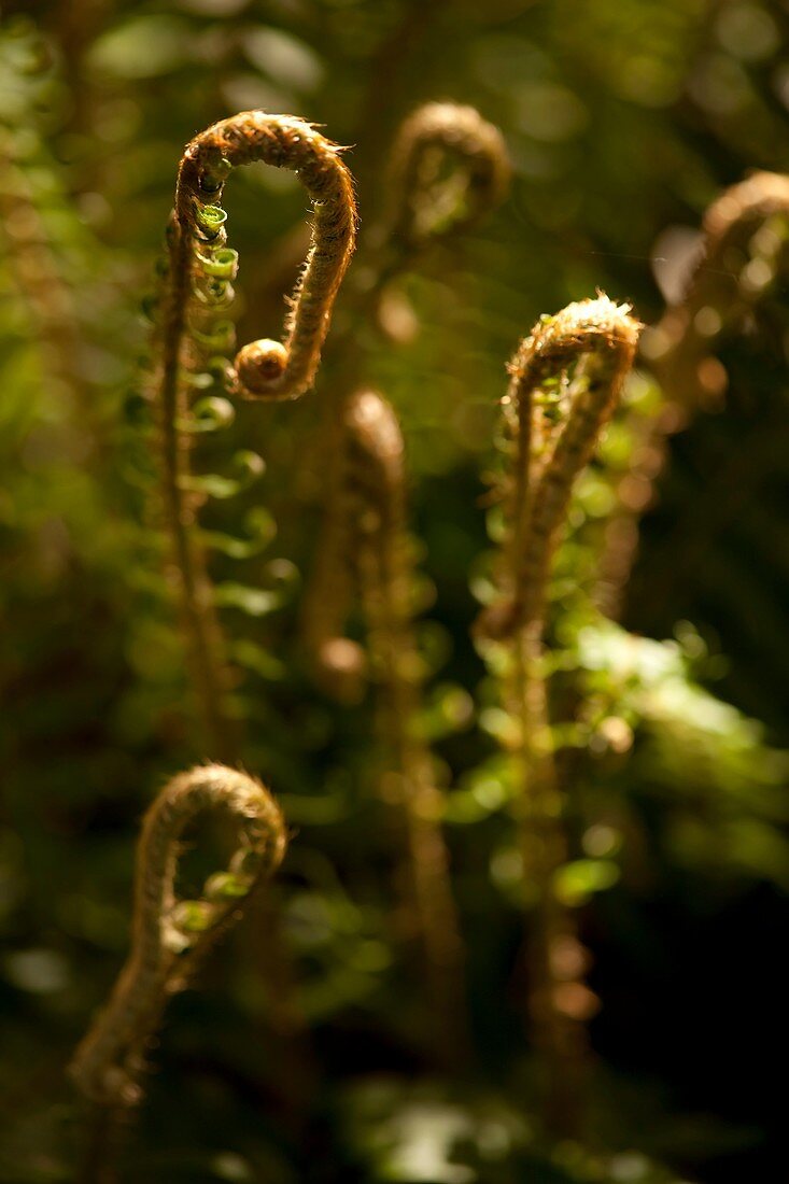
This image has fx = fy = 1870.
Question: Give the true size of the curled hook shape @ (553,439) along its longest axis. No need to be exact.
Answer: Approx. 0.09 metres.

